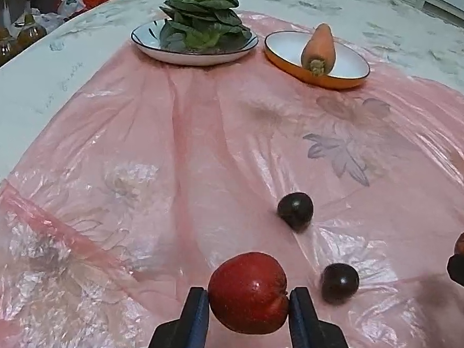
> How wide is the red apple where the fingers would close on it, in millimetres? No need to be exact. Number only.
29
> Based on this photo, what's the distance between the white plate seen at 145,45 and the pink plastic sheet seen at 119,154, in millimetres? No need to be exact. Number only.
211
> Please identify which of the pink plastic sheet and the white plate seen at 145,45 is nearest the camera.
pink plastic sheet
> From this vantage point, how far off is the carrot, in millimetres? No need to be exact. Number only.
397
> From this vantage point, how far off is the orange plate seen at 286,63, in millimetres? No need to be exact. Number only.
408
